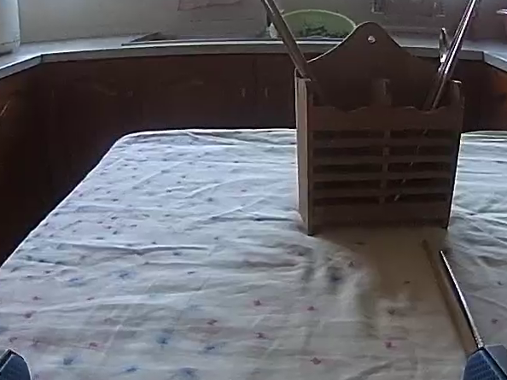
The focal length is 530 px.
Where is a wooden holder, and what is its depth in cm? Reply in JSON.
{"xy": [378, 160], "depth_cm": 45.1}
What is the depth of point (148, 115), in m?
1.647
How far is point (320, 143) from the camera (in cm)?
44.4
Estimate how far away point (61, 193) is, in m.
1.789
